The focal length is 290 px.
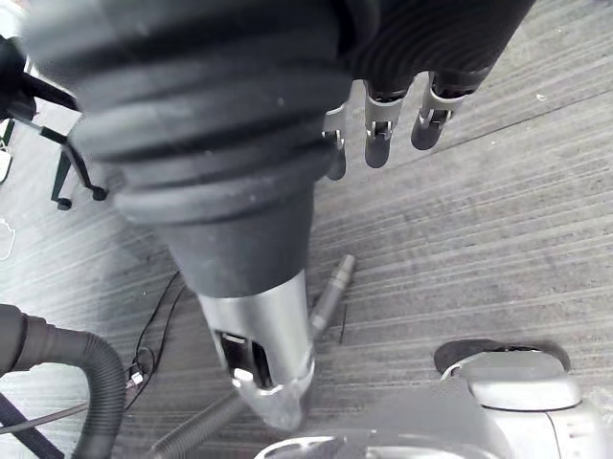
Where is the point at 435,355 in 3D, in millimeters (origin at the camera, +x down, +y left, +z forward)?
(204, -243, 518)

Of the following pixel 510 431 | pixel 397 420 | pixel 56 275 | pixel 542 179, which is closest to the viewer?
pixel 397 420

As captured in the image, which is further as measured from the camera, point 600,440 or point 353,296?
point 353,296

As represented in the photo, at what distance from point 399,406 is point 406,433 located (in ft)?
0.117

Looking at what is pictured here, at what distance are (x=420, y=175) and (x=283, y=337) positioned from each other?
635 mm

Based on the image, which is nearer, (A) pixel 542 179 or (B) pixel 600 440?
(B) pixel 600 440

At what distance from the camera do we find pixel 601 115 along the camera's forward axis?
50.4cm

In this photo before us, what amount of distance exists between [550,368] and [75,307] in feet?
4.441

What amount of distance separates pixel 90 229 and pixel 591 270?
1.520 metres

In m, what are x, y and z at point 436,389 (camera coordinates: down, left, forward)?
(0.111, -0.102, 0.216)

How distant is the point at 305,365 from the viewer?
0.270 feet

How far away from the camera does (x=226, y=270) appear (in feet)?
0.199

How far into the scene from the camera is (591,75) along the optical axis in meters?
0.522

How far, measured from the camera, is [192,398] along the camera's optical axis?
75.0 cm

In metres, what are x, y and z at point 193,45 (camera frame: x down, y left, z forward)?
(-0.028, 0.015, 0.041)

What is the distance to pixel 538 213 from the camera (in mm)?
515

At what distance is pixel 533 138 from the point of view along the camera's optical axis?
54.4 centimetres

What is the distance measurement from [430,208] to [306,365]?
593mm

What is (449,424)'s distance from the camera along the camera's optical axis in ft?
0.531

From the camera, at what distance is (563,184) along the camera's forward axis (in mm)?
510

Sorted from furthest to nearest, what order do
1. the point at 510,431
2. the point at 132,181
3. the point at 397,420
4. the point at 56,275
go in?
the point at 56,275 > the point at 510,431 > the point at 397,420 > the point at 132,181

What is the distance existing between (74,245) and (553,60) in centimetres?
162.5

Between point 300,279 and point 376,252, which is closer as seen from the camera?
point 300,279
